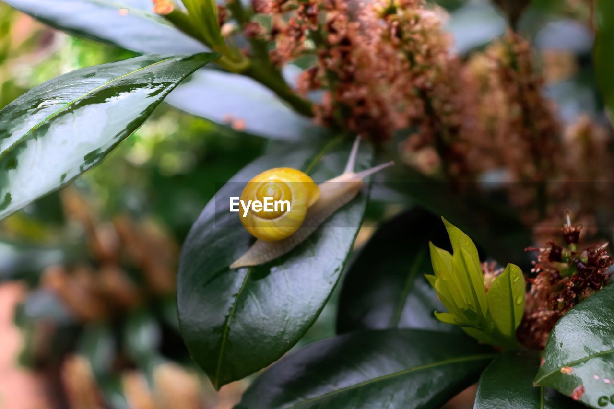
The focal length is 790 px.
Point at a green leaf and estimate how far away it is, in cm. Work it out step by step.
Location: (267, 290)
Endpoints: (201, 366), (345, 143)
Apparent span = sqrt((345 - 201)**2 + (366 - 143)**2) = 265 px
True span ~ 6.8 cm
Distance from the camera = focal length * true span / apparent span = 790 * 6.8 / 265 = 20.3 cm
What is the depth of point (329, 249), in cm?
20.4
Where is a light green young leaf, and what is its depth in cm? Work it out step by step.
Location: (467, 268)
Endpoints: (442, 217), (484, 315)
Apparent span = sqrt((484 - 442)**2 + (315 - 217)**2) = 107 px
True span ~ 2.6 cm
Distance from the camera = focal length * true span / apparent span = 790 * 2.6 / 107 = 19.2 cm
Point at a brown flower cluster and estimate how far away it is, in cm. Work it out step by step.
Location: (512, 113)
Endpoints: (497, 41), (525, 181)
Apparent span = sqrt((525 - 497)**2 + (181 - 41)**2) = 143 px
True span ~ 5.0 cm
Distance from the camera = focal length * true span / apparent span = 790 * 5.0 / 143 = 27.6 cm
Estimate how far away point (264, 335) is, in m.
0.194
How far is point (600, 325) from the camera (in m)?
0.173
